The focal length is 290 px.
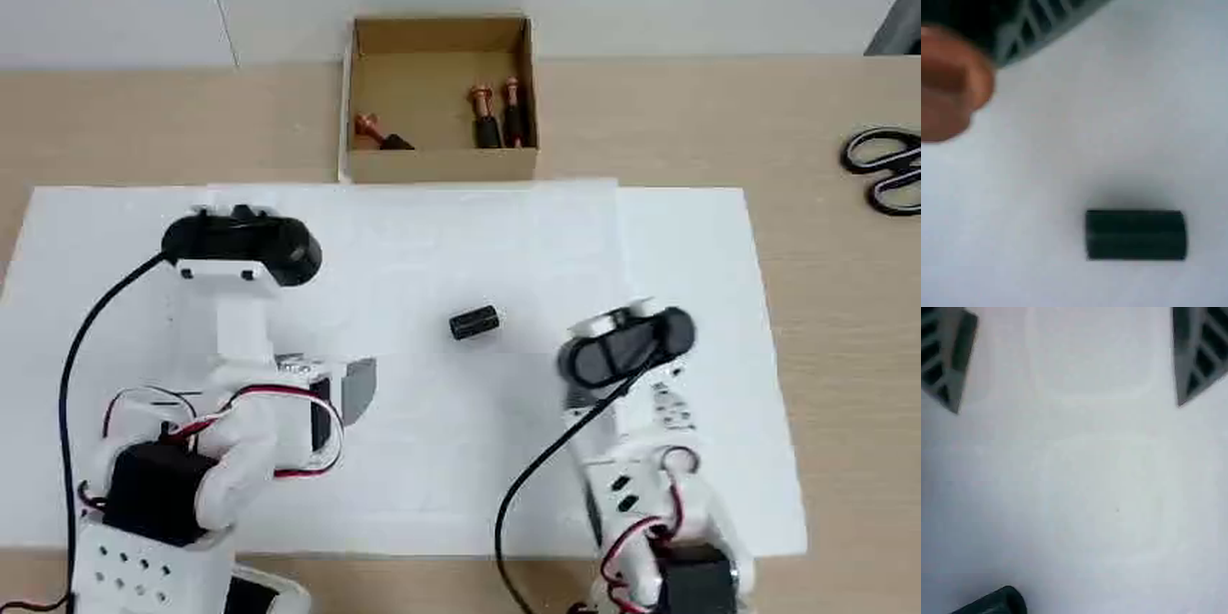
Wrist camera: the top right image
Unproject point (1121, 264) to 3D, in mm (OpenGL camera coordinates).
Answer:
(32, -75, -202)

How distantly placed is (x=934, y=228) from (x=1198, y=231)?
0.190m

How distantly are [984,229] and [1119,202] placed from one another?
0.101 metres

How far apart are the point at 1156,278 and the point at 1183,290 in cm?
1.8

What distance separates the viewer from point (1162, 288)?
19.7 centimetres

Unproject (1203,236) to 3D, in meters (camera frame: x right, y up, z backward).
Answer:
(0.093, -0.060, -0.218)

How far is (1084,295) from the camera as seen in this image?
18.9 centimetres

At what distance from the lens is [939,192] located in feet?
0.701

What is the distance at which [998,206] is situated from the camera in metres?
0.213

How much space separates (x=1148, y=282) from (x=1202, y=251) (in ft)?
0.154

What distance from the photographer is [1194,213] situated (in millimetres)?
225

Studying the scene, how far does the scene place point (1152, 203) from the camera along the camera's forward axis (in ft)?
0.740

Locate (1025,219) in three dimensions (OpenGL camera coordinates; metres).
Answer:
(-0.036, -0.048, -0.210)

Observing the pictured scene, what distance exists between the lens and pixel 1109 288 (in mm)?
193

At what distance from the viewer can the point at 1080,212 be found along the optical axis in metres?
0.216

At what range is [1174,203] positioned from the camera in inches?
8.96
